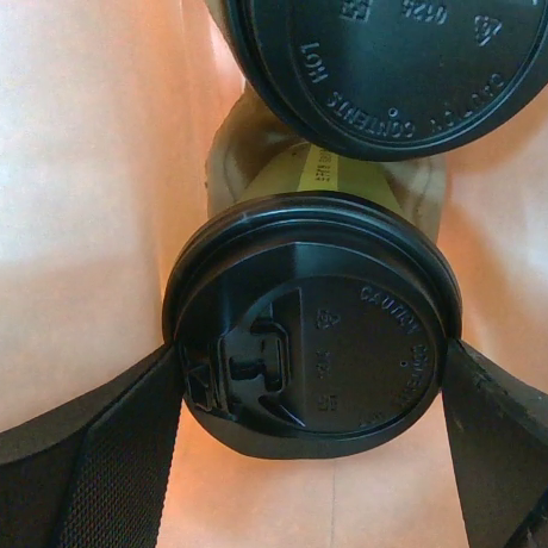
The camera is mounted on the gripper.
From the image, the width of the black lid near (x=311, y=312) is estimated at 8 centimeters.
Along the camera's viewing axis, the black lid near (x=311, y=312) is 14 centimeters out.
